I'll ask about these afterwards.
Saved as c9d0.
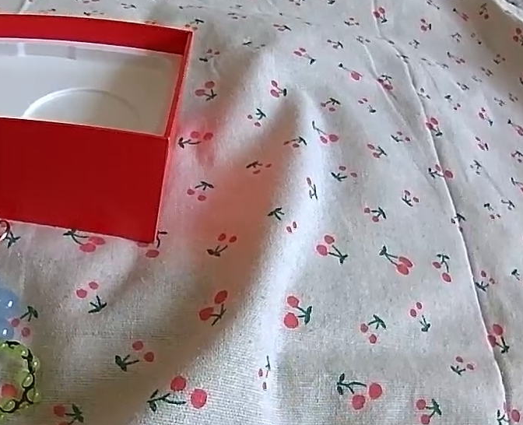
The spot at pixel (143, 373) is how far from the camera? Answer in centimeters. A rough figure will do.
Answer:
The camera sees the spot at pixel (143, 373) at a depth of 16 centimetres.
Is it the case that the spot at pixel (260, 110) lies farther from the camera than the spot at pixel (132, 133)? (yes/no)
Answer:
Yes.
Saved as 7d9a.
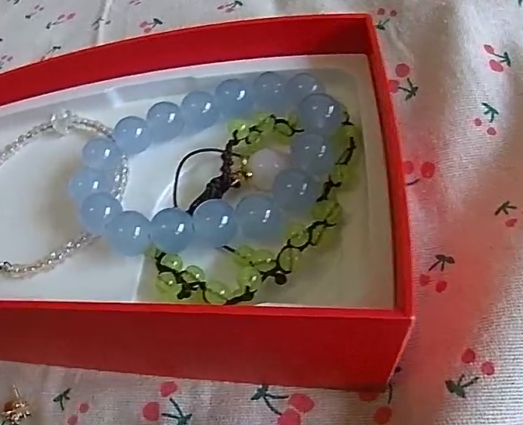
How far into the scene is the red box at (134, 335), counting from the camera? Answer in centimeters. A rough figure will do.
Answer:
The camera sees the red box at (134, 335) at a depth of 10 centimetres.
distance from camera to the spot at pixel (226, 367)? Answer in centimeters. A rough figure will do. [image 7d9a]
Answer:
The spot at pixel (226, 367) lies at roughly 12 centimetres from the camera.
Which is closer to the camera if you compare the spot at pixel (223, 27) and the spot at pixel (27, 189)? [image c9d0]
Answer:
Checking the spot at pixel (223, 27) against the spot at pixel (27, 189), the one with less depth is the spot at pixel (27, 189).
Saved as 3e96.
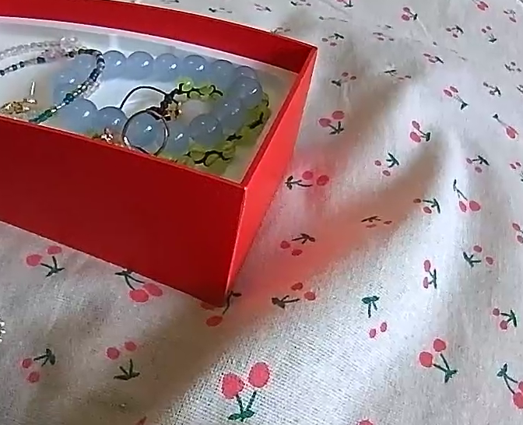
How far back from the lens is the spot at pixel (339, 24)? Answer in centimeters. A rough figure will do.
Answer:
The depth of the spot at pixel (339, 24) is 29 centimetres.
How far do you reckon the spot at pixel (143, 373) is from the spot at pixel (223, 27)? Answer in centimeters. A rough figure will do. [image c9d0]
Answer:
A string stretched from the spot at pixel (143, 373) to the spot at pixel (223, 27) would measure 25 centimetres.
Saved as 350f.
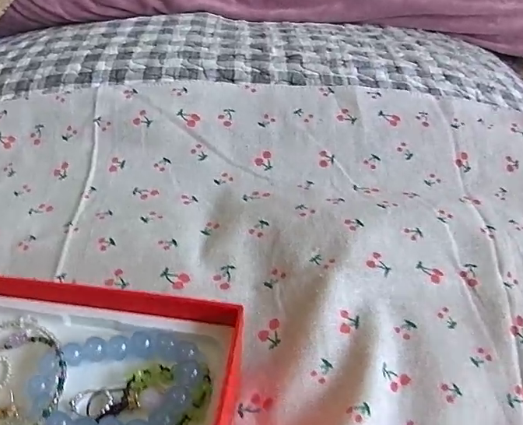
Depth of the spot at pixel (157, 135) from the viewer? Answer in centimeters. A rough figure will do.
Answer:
The distance from the camera to the spot at pixel (157, 135) is 37 centimetres.
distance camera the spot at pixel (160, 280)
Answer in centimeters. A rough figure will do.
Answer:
The spot at pixel (160, 280) is at a depth of 28 centimetres.
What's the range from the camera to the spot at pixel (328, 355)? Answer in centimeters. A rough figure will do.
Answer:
In camera coordinates, the spot at pixel (328, 355) has a depth of 24 centimetres.
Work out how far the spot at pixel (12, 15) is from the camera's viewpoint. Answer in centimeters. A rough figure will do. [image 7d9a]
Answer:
The distance between the camera and the spot at pixel (12, 15) comes out to 27 centimetres.
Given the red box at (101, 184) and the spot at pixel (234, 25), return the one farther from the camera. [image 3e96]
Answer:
Of the red box at (101, 184) and the spot at pixel (234, 25), the one sitting further away is the spot at pixel (234, 25).
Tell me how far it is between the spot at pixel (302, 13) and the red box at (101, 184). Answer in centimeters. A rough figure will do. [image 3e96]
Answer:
distance from the spot at pixel (302, 13) to the red box at (101, 184) is roughly 23 centimetres
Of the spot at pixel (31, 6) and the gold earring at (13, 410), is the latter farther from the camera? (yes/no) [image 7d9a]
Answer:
No.
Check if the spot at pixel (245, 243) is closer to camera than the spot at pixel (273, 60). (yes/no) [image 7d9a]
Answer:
Yes.
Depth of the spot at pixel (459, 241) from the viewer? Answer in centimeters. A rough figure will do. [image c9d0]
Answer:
Seen from the camera, the spot at pixel (459, 241) lies at a depth of 25 centimetres.
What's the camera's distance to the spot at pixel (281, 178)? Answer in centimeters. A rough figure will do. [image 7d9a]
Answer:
In camera coordinates, the spot at pixel (281, 178) has a depth of 12 centimetres.
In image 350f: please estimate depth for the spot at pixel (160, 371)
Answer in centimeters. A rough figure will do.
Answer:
Seen from the camera, the spot at pixel (160, 371) lies at a depth of 19 centimetres.
